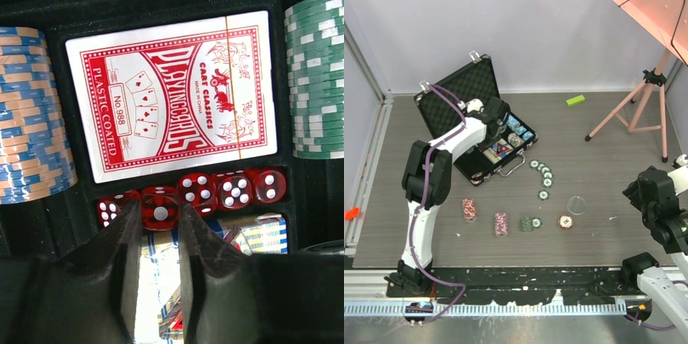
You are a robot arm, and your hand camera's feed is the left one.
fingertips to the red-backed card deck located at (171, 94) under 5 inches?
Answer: yes
